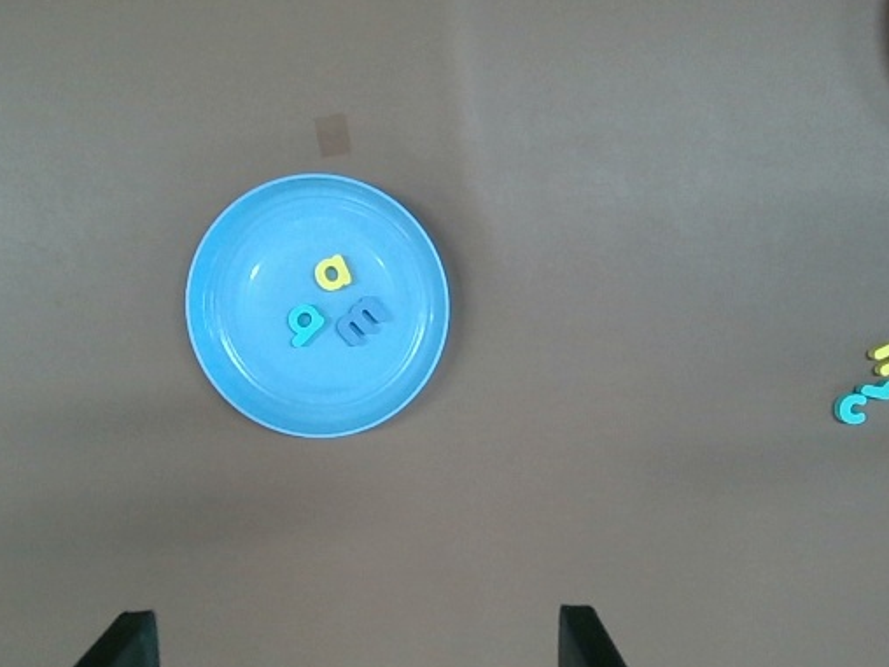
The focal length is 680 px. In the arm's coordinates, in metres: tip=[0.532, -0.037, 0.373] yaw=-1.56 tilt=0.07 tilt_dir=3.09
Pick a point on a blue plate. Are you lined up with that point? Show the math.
Blue plate: pixel (233, 359)
Spot straight below the gripper: (393, 371)
Offset right in the image ≈ -0.125 m
Offset up in the image ≈ 0.011 m
Image right, in the arm's axes = (cos(yaw), sin(yaw)) = (cos(-1.56), sin(-1.56)) = (0.011, -1.000)
Image up, in the arm's axes = (-sin(yaw), cos(yaw)) = (1.000, 0.011)
Move = offset right · image right + offset up · image up = -0.125 · (0.011, -1.000) + 0.011 · (1.000, 0.011) = (0.010, 0.125) m
Goal = tip + move = (0.532, -0.037) + (0.010, 0.125) = (0.542, 0.088) m
Length of the move = √(0.010² + 0.125²) = 0.125 m
Lined up (within 0.02 m)? 0.125 ≥ 0.02, so no
